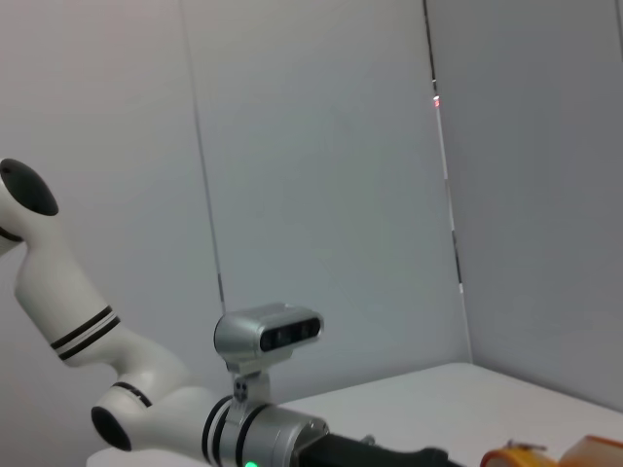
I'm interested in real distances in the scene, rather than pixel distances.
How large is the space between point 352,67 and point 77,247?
1.662ft

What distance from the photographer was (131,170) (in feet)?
2.810

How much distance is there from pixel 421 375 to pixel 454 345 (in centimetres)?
8.9

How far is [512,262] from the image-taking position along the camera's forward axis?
91.1 centimetres

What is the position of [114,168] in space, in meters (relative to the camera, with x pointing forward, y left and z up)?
(0.848, 0.291, 0.095)

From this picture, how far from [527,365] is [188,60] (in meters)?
0.689

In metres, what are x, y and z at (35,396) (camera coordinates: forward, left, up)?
(0.818, 0.388, -0.222)

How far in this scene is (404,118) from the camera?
99.8cm

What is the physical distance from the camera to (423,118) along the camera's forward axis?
1010 mm

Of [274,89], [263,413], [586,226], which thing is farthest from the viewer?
[274,89]

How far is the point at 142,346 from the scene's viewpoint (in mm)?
524

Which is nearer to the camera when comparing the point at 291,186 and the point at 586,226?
the point at 586,226

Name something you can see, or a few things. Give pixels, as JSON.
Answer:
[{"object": "orange strap", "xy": [515, 457]}]

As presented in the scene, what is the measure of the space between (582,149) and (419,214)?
314mm

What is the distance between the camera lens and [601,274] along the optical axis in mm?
760

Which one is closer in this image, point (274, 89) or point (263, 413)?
point (263, 413)

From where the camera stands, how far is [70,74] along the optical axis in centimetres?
82.7

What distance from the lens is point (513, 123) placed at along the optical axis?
2.828 feet
